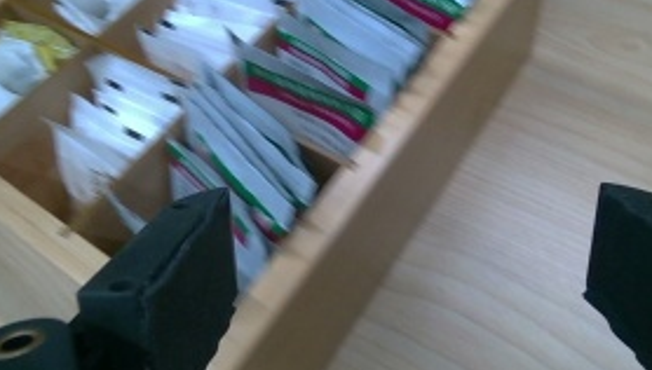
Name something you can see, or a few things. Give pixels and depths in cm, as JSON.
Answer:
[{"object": "tea box", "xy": [425, 181], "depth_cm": 21.5}]

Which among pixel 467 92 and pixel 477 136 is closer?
pixel 467 92

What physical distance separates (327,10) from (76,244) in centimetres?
12.4

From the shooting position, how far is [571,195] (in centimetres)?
23.0

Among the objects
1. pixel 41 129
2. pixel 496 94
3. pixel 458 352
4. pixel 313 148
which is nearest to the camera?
pixel 313 148

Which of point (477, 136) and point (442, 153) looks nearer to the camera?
point (442, 153)

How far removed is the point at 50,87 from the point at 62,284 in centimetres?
9.5

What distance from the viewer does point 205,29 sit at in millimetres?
225

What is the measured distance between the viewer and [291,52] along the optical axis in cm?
21.4

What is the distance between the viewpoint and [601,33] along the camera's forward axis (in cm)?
27.7

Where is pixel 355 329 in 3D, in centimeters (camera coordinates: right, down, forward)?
(1.3, 6.1, 21.7)

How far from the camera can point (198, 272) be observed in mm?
81

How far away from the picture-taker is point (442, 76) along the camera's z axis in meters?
0.186

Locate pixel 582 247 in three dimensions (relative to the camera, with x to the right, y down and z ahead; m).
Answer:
(0.113, 0.028, 0.216)

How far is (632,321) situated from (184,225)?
2.99 inches

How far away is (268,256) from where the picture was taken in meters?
0.161

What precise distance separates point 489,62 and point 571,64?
0.084 metres

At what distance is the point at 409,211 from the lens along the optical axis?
0.215 m
